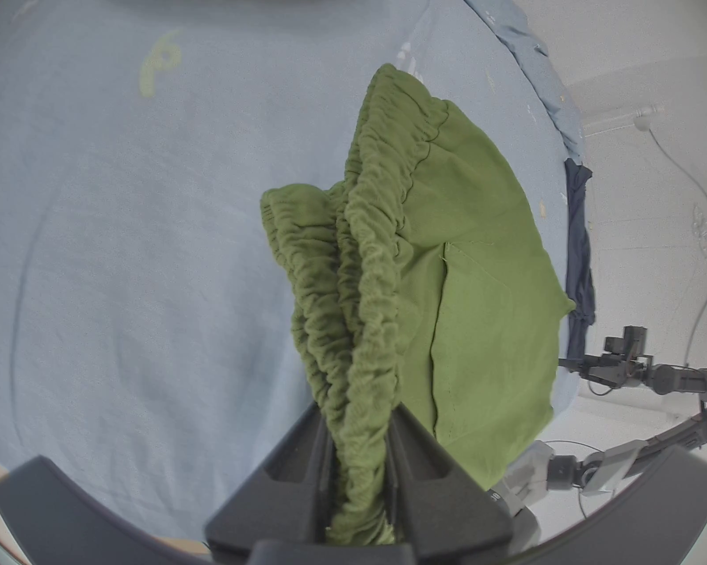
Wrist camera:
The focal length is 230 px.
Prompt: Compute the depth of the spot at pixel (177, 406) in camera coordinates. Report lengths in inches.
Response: It's roughly 3.3 inches from the lens.

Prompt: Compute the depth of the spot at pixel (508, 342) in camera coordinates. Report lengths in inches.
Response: It's roughly 8.7 inches from the lens.

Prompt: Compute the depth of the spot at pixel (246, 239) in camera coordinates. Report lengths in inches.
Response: It's roughly 4.0 inches from the lens.

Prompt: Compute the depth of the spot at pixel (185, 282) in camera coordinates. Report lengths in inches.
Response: It's roughly 3.5 inches from the lens.

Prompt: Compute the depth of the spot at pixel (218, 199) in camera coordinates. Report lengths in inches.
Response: It's roughly 3.7 inches from the lens.

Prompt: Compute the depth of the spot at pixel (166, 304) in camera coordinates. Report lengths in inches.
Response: It's roughly 3.3 inches from the lens.

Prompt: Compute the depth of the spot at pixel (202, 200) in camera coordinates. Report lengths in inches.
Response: 3.5 inches, roughly.

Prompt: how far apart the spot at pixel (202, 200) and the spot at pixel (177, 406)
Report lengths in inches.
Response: ~3.8 inches

